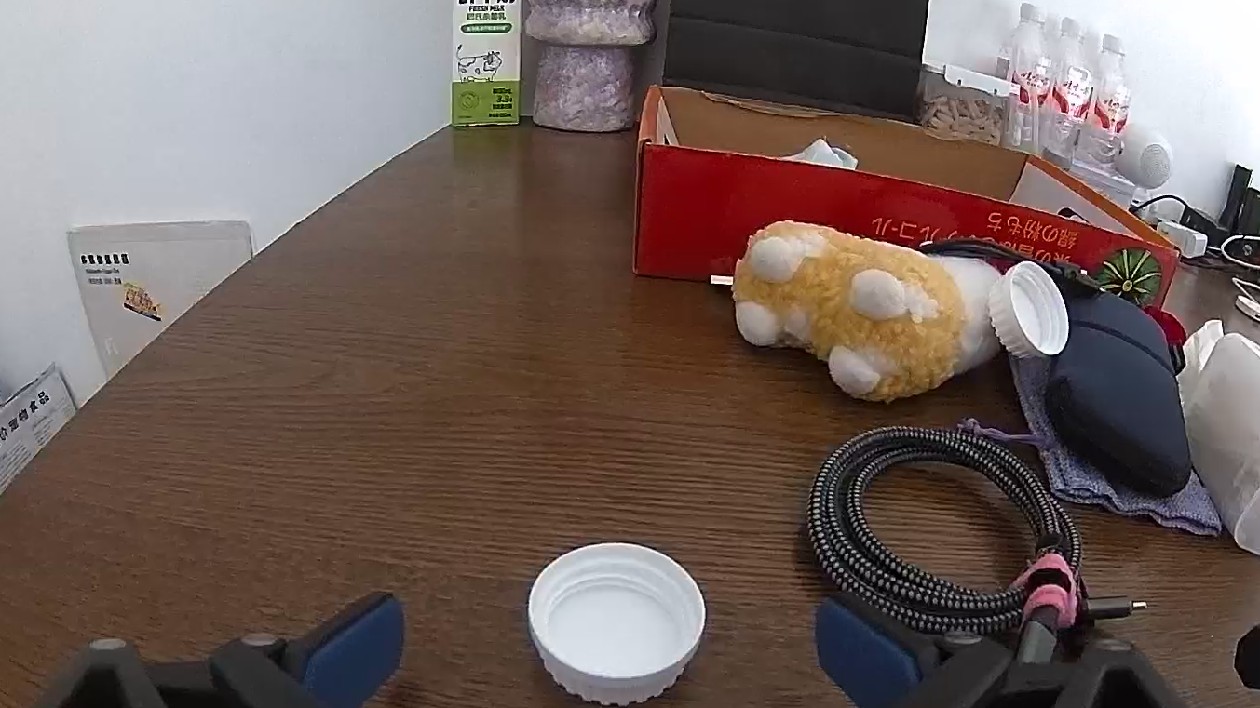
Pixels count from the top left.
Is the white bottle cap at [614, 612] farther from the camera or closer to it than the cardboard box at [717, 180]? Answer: closer
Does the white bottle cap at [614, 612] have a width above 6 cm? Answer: No
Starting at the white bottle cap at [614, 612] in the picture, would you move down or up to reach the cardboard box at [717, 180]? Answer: up
